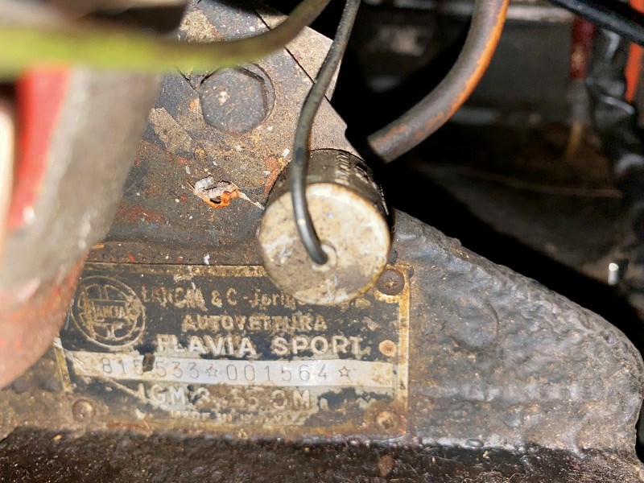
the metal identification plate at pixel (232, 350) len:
10 centimetres
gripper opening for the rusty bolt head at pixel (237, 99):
2 centimetres
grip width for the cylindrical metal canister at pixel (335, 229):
3 centimetres
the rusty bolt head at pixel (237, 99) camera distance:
25 centimetres
